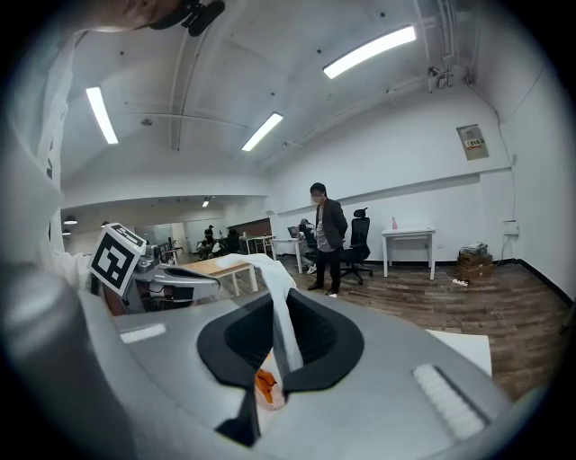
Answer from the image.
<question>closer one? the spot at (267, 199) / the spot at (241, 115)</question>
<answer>the spot at (241, 115)</answer>
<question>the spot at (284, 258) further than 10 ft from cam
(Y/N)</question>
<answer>Y</answer>
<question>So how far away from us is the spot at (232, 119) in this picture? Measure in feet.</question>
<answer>7.0 ft</answer>
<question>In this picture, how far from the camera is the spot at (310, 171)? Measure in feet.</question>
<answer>9.7 ft</answer>
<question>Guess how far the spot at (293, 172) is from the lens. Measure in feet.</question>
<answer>11.0 ft</answer>
